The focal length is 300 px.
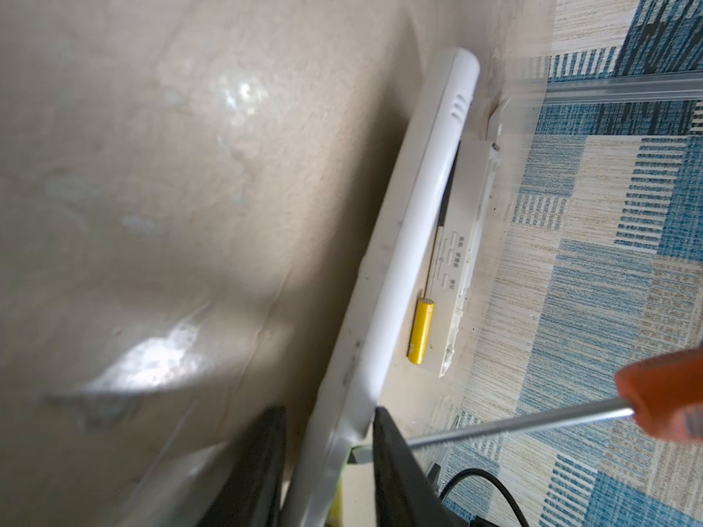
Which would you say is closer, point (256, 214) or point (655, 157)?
point (256, 214)

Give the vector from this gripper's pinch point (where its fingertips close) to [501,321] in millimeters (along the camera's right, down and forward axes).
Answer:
(349, 74, 618)

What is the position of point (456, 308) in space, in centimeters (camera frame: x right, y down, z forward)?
(7.0, 2.9, 21.0)

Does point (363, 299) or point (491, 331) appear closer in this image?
point (363, 299)

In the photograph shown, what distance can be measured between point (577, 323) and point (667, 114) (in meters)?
0.414

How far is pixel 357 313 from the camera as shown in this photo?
0.296ft

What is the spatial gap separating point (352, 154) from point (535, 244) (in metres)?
0.728

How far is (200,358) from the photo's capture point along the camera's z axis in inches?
2.58

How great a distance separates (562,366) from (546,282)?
0.537ft

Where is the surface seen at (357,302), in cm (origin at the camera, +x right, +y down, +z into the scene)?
(0.1, 1.1, 9.1)

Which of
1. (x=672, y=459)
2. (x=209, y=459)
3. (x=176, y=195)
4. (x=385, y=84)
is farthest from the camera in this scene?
(x=672, y=459)

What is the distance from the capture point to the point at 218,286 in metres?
0.065

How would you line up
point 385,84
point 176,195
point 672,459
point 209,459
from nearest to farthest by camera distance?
point 176,195
point 209,459
point 385,84
point 672,459

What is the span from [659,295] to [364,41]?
0.772 meters

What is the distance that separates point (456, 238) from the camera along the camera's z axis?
197 millimetres

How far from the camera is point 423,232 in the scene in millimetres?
92

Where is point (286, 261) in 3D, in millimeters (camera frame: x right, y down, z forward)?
(-19, -1, 82)

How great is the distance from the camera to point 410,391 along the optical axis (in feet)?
0.824

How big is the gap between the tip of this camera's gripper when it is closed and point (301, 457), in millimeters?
11

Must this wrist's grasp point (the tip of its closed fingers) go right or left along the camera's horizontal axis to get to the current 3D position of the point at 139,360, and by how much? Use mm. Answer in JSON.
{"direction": "left", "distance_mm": 31}

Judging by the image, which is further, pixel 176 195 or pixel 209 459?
pixel 209 459

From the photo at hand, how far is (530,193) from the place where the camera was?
2.336 ft

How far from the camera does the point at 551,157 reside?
70.1cm

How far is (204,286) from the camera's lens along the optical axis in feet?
0.204

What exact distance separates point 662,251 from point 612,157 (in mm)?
194

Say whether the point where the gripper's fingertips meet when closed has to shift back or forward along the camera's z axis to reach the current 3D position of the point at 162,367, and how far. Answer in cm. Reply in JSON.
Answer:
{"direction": "back", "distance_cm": 3.7}
